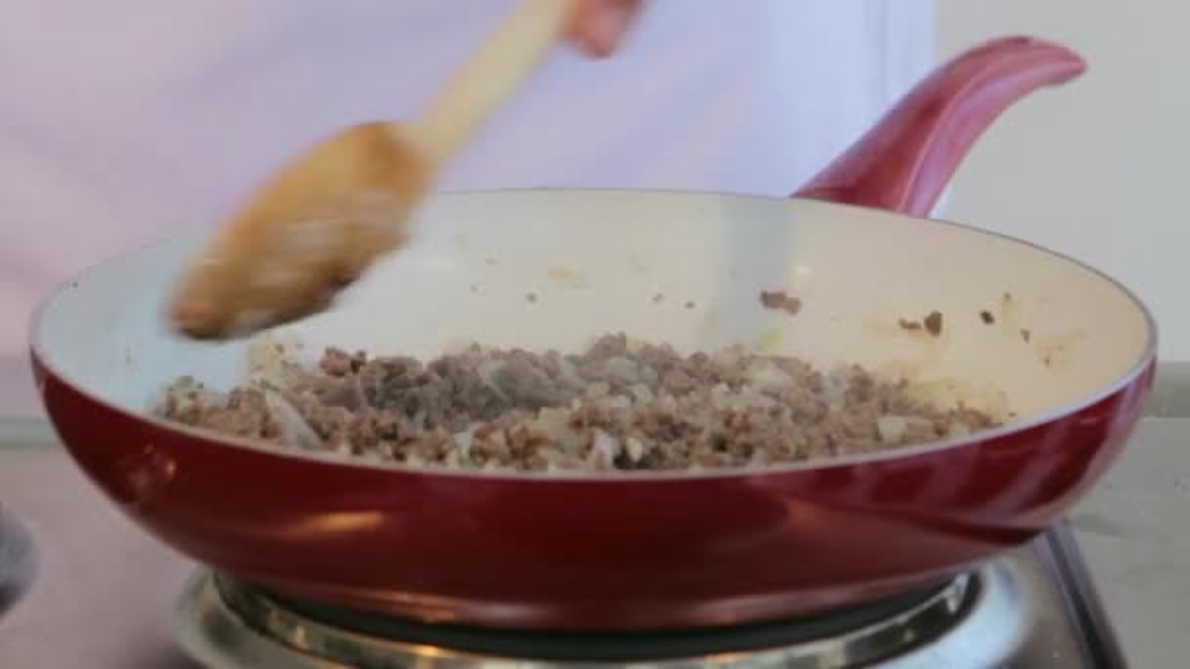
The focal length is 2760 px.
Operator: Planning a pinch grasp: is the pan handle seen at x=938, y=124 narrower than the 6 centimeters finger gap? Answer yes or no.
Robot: yes
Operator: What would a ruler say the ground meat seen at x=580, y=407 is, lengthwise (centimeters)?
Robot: 22.5 centimeters
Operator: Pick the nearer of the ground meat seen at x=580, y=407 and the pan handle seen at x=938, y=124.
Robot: the ground meat
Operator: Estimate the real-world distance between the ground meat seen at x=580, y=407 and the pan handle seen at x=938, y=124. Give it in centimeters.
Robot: 18.4 centimeters
